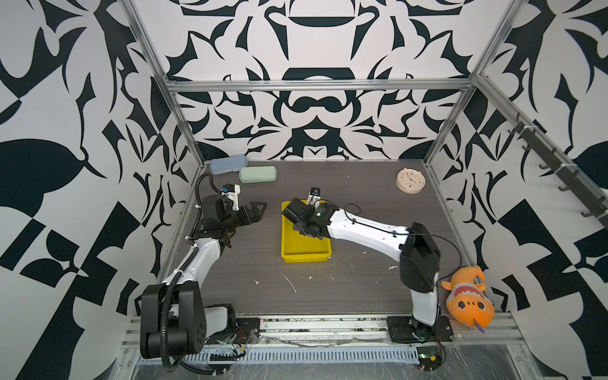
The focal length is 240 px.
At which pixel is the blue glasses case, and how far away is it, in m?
(233, 163), 1.183 m
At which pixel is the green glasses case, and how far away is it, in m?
(247, 175), 1.145 m
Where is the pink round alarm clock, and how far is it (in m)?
(410, 181), 1.122 m
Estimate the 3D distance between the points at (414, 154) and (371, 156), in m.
0.216
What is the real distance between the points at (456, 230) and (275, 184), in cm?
83.2
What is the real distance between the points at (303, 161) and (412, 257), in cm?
87.6
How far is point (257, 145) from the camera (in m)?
1.209
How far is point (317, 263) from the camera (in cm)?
89.1
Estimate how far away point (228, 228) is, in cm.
73.1
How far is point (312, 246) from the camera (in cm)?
93.6
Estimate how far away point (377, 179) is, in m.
1.158
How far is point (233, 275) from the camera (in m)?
0.879
